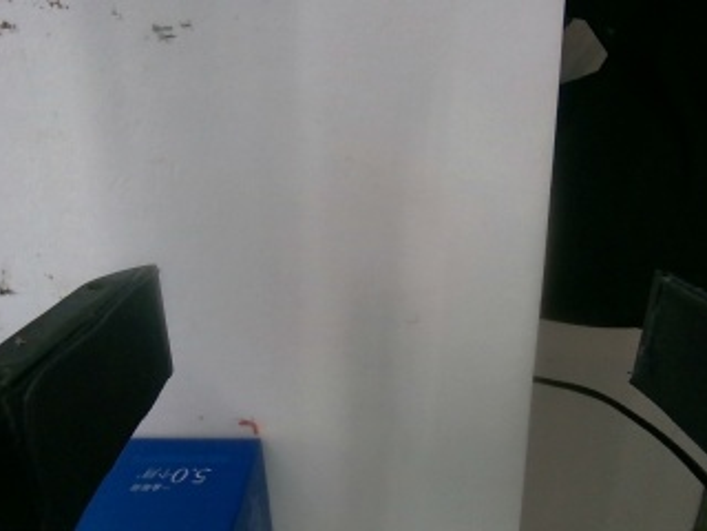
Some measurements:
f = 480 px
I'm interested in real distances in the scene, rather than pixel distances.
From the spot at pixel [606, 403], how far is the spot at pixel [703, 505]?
0.363 metres

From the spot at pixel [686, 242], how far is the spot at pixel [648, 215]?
0.030 metres

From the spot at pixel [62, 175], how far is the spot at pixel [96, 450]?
0.185 metres

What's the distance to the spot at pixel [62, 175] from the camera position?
0.213 metres

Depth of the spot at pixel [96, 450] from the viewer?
0.068 metres

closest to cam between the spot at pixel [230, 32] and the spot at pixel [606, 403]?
the spot at pixel [230, 32]

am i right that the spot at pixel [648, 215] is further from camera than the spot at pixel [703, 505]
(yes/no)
no

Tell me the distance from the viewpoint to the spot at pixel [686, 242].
0.320 metres

